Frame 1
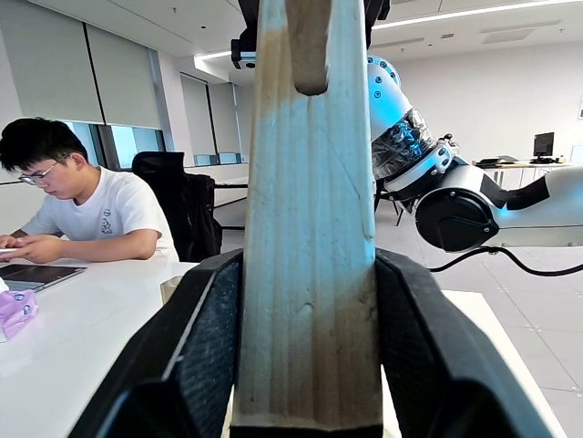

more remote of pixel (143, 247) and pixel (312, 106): Pixel (143, 247)
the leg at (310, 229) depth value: 8.3 centimetres
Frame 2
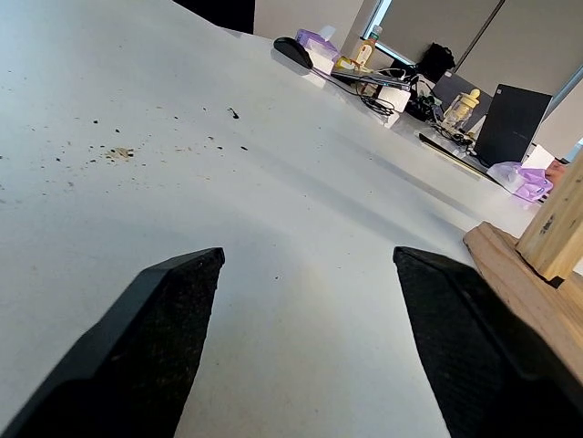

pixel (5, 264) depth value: 9.3 centimetres
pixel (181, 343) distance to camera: 7.1 centimetres
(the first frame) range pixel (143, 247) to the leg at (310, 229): 101.0 centimetres
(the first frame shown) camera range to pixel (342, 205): 8.3 centimetres
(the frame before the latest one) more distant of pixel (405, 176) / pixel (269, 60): Pixel (405, 176)
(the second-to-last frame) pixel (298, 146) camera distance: 8.9 centimetres
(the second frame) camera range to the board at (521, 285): 21.6 centimetres
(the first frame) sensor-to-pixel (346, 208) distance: 8.3 centimetres
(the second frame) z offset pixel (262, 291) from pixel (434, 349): 5.8 centimetres
